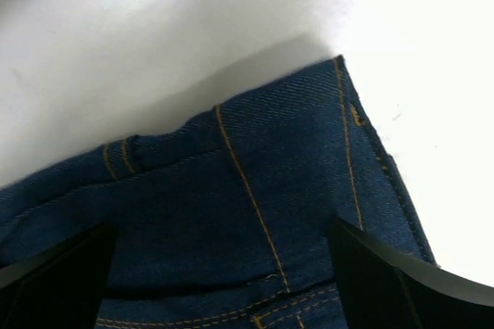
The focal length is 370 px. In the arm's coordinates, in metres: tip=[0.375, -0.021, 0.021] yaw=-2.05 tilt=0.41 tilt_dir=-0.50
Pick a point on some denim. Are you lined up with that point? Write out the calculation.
Denim: at (221, 310)
Going straight down, the gripper lands at: (219, 228)
Error right in the picture ~ 0.000 m
Error up in the picture ~ -0.042 m
Picture right, in the arm's axes = (cos(yaw), sin(yaw)) = (cos(-2.05), sin(-2.05)) = (-0.461, -0.887)
Picture up, in the arm's axes = (-sin(yaw), cos(yaw)) = (0.887, -0.461)
Move = error right * picture right + error up * picture up = 0.000 * (-0.461, -0.887) + (-0.042) * (0.887, -0.461) = (-0.037, 0.019) m
Goal = tip + move = (0.375, -0.021) + (-0.037, 0.019) = (0.338, -0.002) m
Distance to move = sqrt((-0.037)**2 + 0.019**2) = 0.042 m
Lined up (within 0.02 m)? 0.042 >= 0.02, so no
